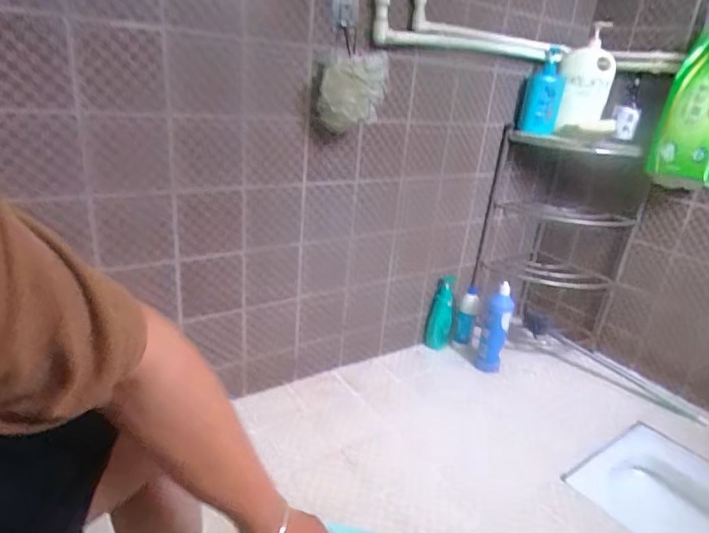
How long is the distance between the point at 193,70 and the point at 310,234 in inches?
17.65

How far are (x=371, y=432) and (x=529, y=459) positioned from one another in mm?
381

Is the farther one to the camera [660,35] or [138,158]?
[660,35]

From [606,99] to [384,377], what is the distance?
0.980 meters

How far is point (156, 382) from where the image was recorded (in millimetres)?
370

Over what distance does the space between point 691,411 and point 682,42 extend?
97.3 centimetres

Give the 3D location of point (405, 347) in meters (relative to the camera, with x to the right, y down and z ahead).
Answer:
(0.165, 0.262, 1.542)

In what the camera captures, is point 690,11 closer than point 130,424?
No

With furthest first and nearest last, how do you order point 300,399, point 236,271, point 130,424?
point 300,399
point 236,271
point 130,424

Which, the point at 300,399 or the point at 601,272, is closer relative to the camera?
the point at 300,399

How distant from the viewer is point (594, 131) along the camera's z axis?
1262 millimetres

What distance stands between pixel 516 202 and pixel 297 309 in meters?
0.732

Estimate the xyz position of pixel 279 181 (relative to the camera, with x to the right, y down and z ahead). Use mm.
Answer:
(-174, -198, 1107)

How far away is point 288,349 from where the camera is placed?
4.192ft

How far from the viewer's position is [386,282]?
137.0 cm

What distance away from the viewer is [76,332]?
285 millimetres

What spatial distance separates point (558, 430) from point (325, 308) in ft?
2.273

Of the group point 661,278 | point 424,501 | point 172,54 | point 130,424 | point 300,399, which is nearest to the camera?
point 130,424

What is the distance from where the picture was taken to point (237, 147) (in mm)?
1009

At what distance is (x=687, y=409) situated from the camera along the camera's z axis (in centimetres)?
133.6

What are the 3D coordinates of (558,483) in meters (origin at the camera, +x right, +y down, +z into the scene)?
(0.462, 0.491, 1.072)

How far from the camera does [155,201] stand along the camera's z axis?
949 mm

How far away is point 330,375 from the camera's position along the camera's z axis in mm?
1378
